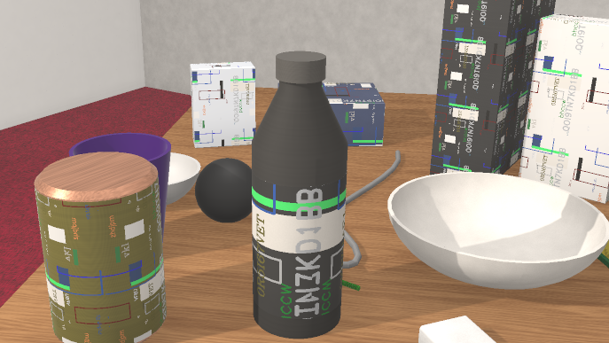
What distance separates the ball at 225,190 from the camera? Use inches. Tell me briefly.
Close to 22 inches.
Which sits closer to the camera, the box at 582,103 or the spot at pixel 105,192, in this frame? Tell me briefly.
the spot at pixel 105,192
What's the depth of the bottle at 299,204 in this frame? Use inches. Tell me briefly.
16 inches or so.
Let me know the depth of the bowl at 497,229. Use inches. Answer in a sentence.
It's 23 inches away.
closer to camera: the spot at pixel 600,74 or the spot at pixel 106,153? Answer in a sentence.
The spot at pixel 106,153 is closer.
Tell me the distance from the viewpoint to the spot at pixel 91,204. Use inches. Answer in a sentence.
The camera is 15 inches from the spot at pixel 91,204.
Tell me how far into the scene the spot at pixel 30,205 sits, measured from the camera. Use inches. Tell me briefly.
Roughly 106 inches from the viewpoint.
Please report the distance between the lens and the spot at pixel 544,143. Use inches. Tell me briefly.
Maybe 27 inches.
